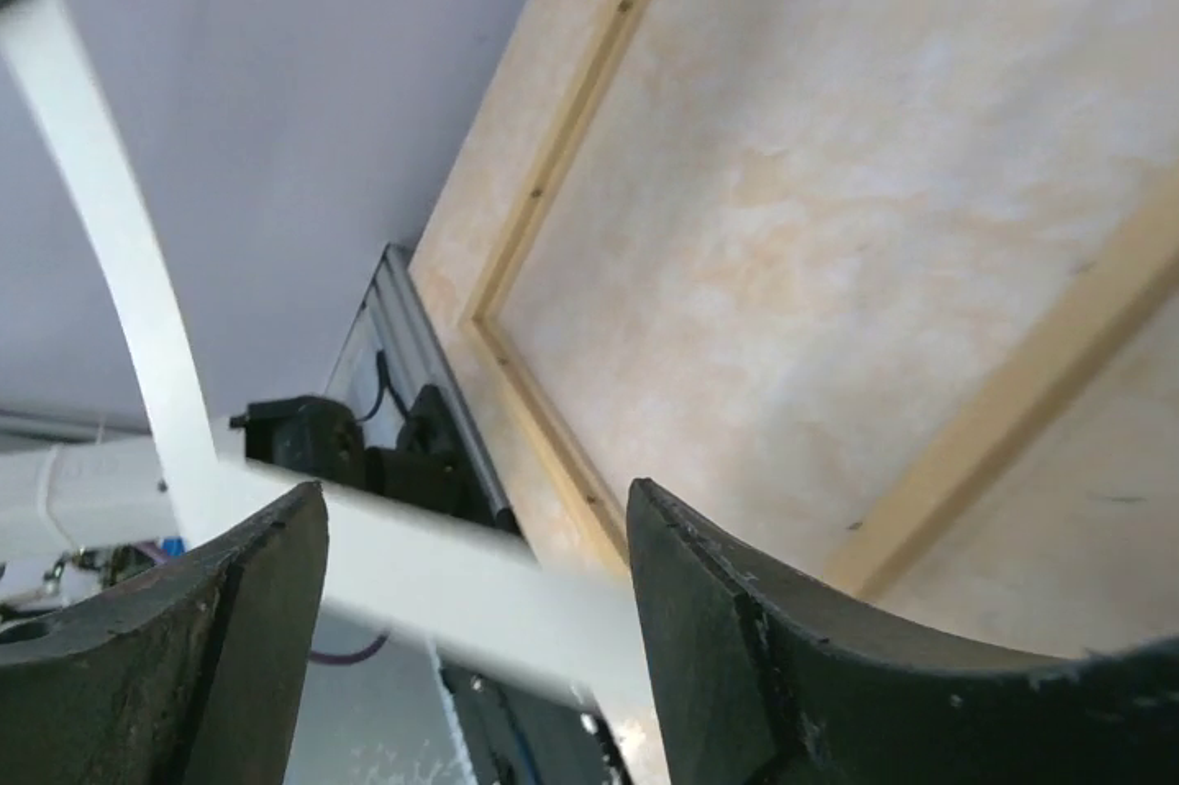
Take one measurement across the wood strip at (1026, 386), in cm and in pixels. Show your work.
Actual size ≈ 2.1 cm
Opposite edges: (1002, 365), (1059, 415)
Size in the image = √((1059 - 1002)² + (415 - 365)²) = 76 px
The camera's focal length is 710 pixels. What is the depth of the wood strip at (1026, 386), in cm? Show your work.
Distance from the camera = focal length · actual size / size in the image = 710 · 2.1 / 76 = 19.6 cm
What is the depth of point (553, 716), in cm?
38.4
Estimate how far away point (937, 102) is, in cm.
25.9
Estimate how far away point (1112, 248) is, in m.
0.20
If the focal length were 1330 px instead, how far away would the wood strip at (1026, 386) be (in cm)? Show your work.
Distance from the camera = focal length · actual size / size in the image = 1330 · 2.1 / 76 = 36.8 cm
